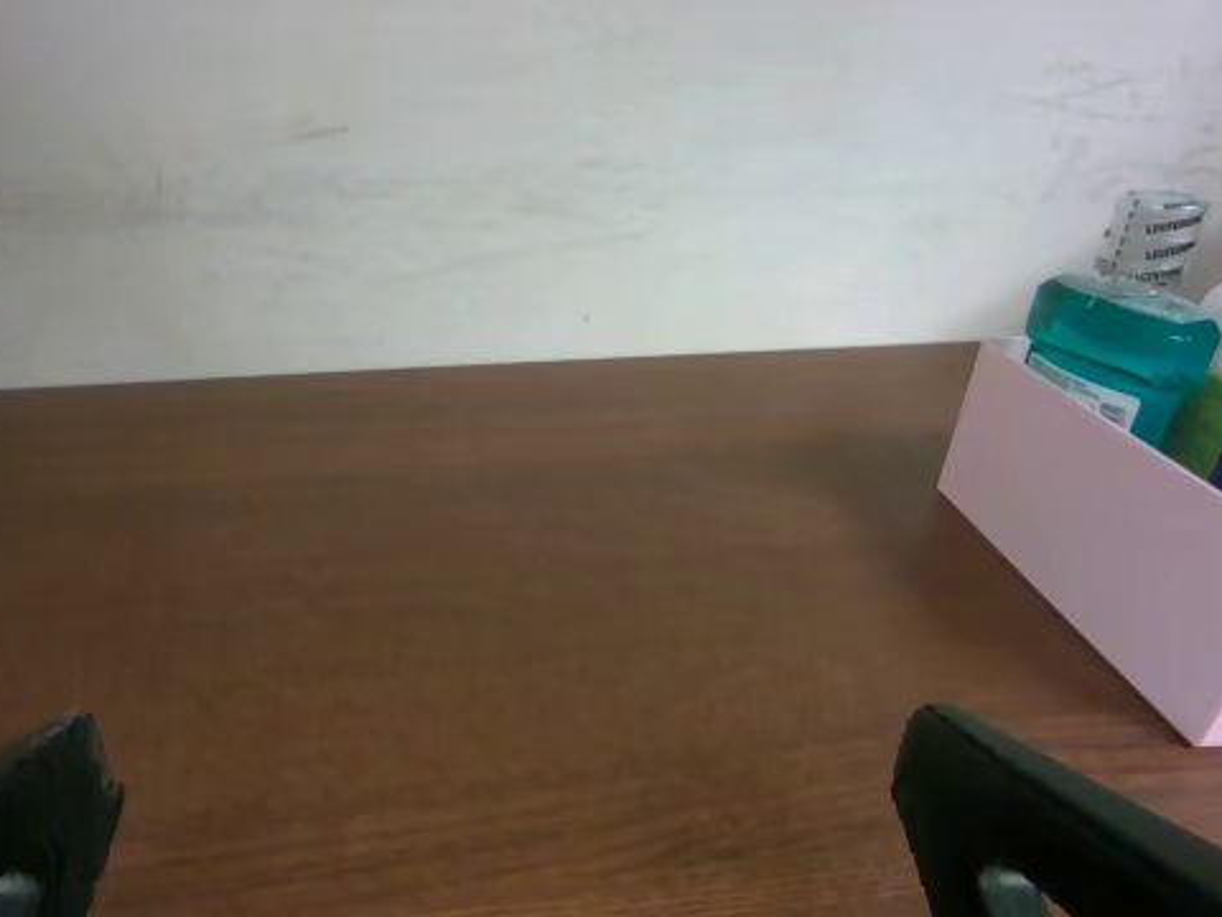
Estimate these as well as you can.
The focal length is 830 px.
Is the teal bottle at column 1126, row 340's pixel x-coordinate less than half the image width?
no

Which way, left or right, is the correct direction to pan the camera to centre the box at column 1187, row 587?
right

